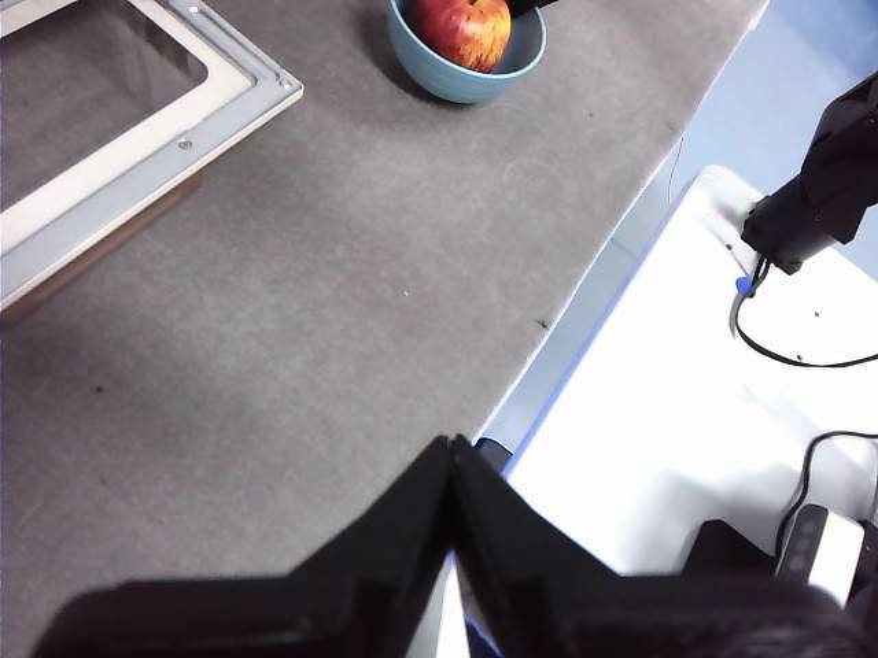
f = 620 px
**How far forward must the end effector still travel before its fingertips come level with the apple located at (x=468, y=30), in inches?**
15.0 inches.

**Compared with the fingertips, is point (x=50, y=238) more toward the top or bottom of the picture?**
Top.

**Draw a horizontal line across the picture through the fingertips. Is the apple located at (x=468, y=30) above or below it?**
Above.

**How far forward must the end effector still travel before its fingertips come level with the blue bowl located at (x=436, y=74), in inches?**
14.4 inches.

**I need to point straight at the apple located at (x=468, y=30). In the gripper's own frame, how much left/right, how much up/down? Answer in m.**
Right by 0.014 meters; up by 0.116 meters.

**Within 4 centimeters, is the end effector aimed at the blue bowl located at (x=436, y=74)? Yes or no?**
No.

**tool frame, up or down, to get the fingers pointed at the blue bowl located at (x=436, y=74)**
Up.

